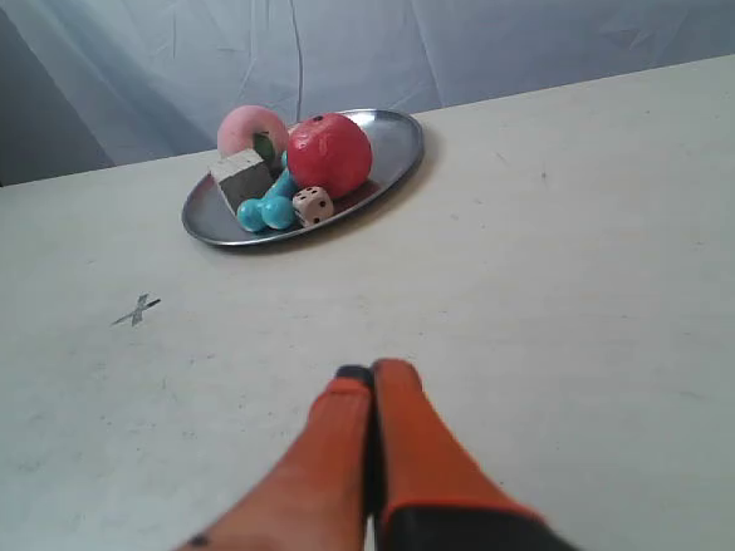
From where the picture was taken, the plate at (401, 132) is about 66 cm away.
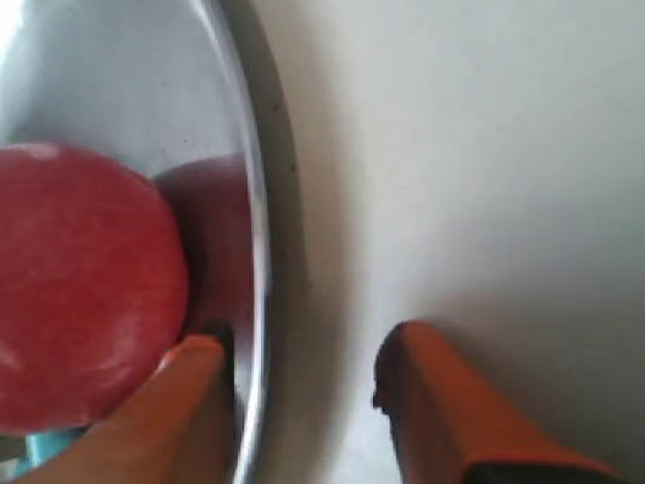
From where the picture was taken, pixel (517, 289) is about 11 cm away.
